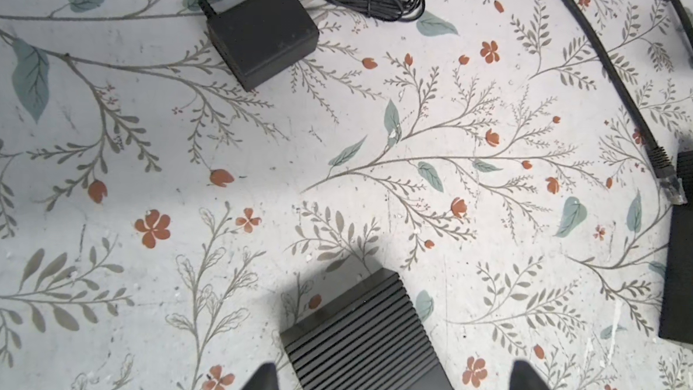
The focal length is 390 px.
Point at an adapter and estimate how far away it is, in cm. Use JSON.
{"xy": [262, 34], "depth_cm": 21.0}
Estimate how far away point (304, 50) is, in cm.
22.8
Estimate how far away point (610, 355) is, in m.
0.273
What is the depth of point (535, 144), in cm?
28.4
